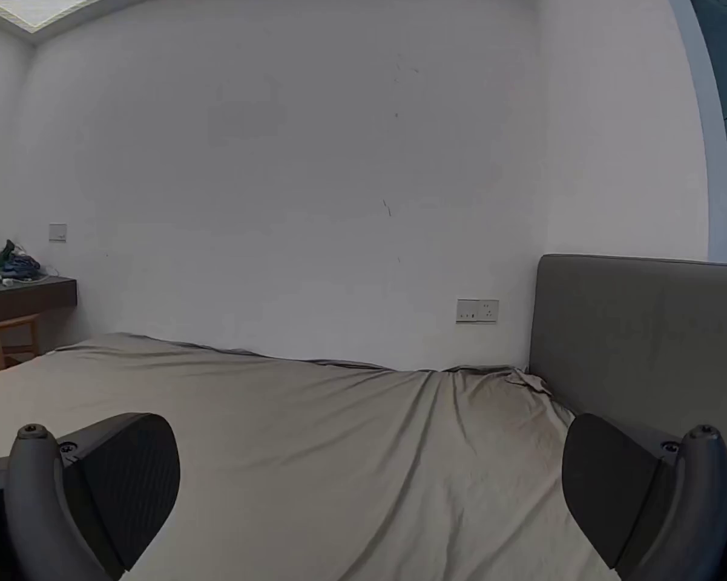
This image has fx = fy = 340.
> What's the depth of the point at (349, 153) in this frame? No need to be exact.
130 centimeters
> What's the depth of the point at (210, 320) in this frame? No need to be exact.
142 centimeters
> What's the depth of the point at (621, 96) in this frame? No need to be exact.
73 centimeters
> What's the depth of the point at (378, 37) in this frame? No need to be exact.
122 centimeters
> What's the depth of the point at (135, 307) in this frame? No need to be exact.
144 centimeters
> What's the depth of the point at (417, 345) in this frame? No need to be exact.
139 centimeters
